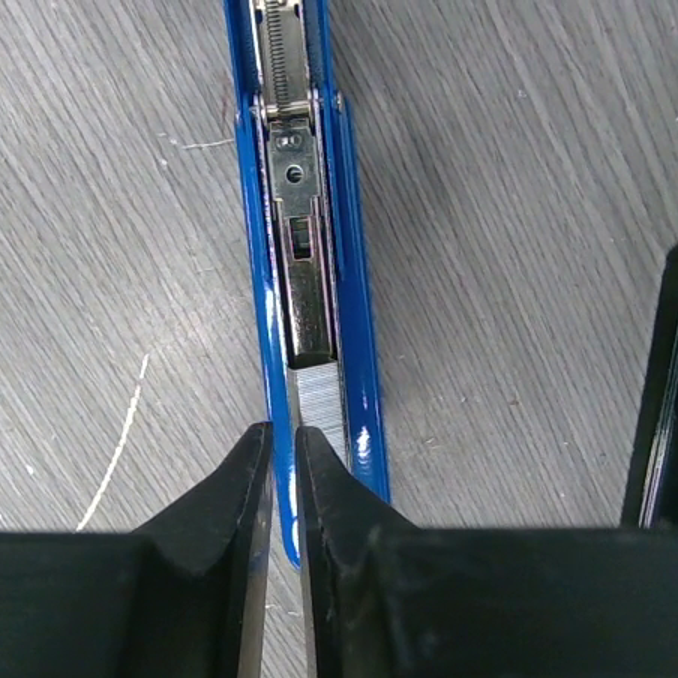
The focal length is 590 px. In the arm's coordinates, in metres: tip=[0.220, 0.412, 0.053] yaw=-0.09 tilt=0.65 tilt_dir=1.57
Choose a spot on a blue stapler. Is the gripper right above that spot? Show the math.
Blue stapler: pixel (294, 120)
Where the gripper would land: (285, 426)
Gap right in the image ≈ 0.002 m
Gap up in the image ≈ 0.077 m
Image right, in the arm's axes = (cos(yaw), sin(yaw)) = (cos(-0.09), sin(-0.09)) = (0.996, -0.090)
Image up, in the arm's axes = (-sin(yaw), cos(yaw)) = (0.090, 0.996)
Move = gap right × image right + gap up × image up = 0.002 × (0.996, -0.090) + 0.077 × (0.090, 0.996) = (0.009, 0.077) m
Target = tip + move = (0.220, 0.412) + (0.009, 0.077) = (0.229, 0.489) m
Distance to move = √(0.009² + 0.077²) = 0.078 m
Lined up (within 0.02 m)? 0.078 ≥ 0.02, so no
